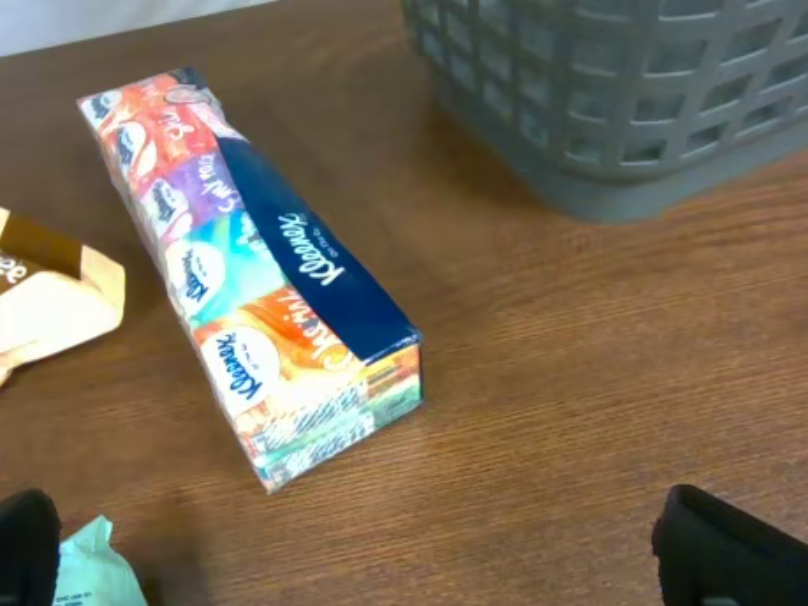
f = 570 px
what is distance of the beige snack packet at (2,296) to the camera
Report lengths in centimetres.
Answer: Roughly 27.0 centimetres from the viewpoint.
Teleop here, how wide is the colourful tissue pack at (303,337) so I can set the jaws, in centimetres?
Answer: I'd estimate 7.0 centimetres.
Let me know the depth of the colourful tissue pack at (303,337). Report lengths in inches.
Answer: 8.1 inches, roughly.
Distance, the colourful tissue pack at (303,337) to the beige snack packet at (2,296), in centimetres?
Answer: Around 16.5 centimetres.
